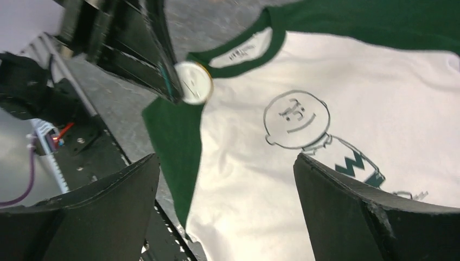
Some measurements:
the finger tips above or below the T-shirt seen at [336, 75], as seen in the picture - below
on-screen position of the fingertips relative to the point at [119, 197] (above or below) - above
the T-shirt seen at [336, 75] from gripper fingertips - 10.9 in
